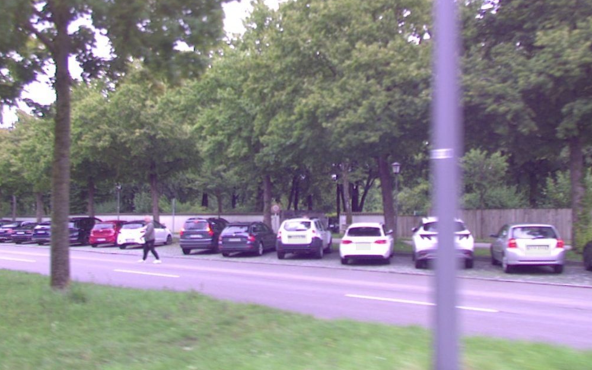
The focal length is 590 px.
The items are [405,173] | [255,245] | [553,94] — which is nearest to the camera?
[553,94]

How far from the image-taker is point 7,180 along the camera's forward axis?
157 ft

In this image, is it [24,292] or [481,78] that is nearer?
[24,292]

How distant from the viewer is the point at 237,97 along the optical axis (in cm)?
3152

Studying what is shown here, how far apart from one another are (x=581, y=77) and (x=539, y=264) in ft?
18.2

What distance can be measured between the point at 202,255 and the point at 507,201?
17727mm

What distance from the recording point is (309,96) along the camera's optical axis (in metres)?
23.7

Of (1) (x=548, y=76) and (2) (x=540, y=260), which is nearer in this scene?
(2) (x=540, y=260)

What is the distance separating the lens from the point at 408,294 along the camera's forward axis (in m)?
11.8

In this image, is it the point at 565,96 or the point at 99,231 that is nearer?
the point at 565,96

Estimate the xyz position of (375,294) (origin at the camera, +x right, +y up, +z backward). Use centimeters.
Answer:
(162, -216, -1180)

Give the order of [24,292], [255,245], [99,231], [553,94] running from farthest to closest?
[99,231] > [255,245] > [553,94] > [24,292]

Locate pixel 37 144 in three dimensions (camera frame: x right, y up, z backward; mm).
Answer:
(-18053, 2727, -42384)

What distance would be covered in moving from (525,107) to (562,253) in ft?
15.4

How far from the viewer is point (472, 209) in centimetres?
3459

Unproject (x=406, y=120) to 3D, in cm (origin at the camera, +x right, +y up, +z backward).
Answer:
(461, 261, -2441)

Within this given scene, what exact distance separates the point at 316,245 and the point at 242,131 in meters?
8.44

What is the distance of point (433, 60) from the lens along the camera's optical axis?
411cm

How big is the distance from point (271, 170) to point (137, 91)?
12939 mm

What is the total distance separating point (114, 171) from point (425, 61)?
39972mm

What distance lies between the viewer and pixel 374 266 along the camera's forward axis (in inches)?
800

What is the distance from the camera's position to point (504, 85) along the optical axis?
18.5m

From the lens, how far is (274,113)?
2592cm
